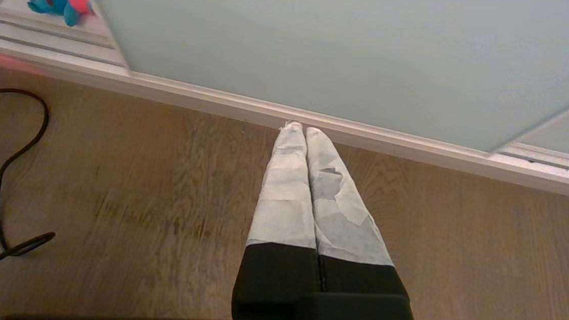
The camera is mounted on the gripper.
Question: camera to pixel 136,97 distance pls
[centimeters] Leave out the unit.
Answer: 79.1

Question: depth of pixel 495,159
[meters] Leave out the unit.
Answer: 0.772

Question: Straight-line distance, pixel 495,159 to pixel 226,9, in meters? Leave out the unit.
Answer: 0.683

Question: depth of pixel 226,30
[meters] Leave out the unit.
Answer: 0.551

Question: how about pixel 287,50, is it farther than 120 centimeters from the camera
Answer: no

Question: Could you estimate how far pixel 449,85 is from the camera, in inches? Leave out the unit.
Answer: 22.7

